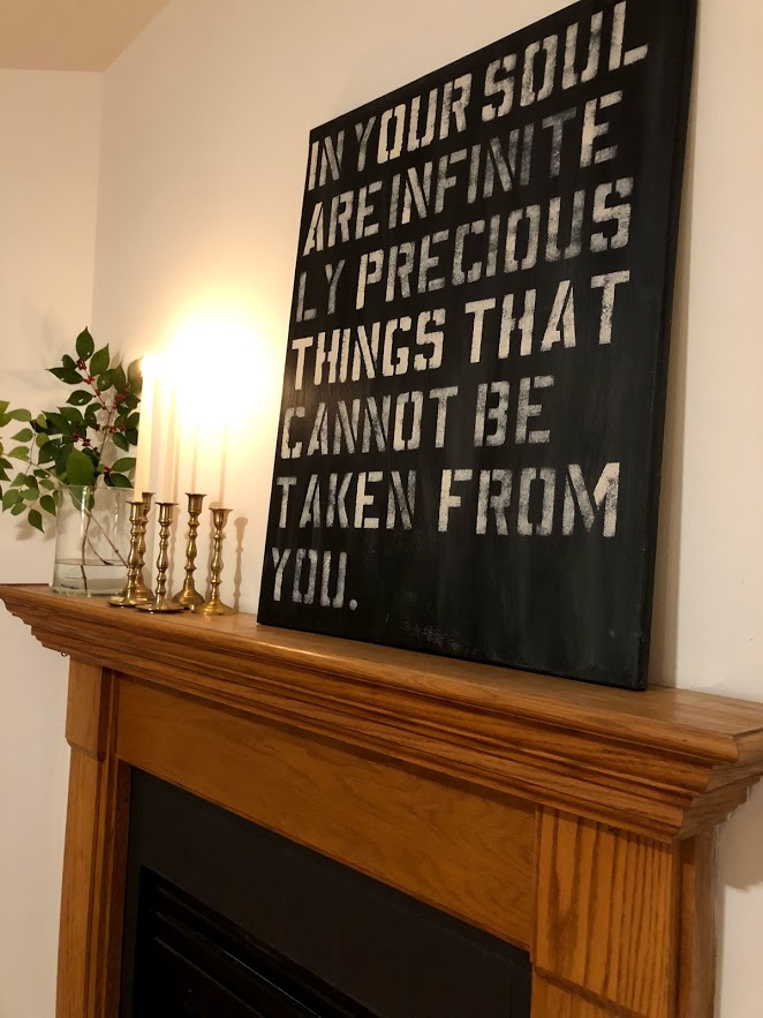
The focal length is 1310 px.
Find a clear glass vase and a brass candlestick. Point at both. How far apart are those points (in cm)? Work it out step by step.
Clear glass vase: at (91, 541), depth ≈ 223.3 cm
Brass candlestick: at (190, 555), depth ≈ 206.3 cm
Gap in the image plane ≈ 19.5 cm
Depth gap = 223.3 - 206.3 = 17.0 cm
Distance = √(gap in the image plane² + depth gap²) = √(19.5² + 17.0²) = 25.9 cm
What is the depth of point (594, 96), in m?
1.617
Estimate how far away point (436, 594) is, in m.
1.678
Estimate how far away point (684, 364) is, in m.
1.542
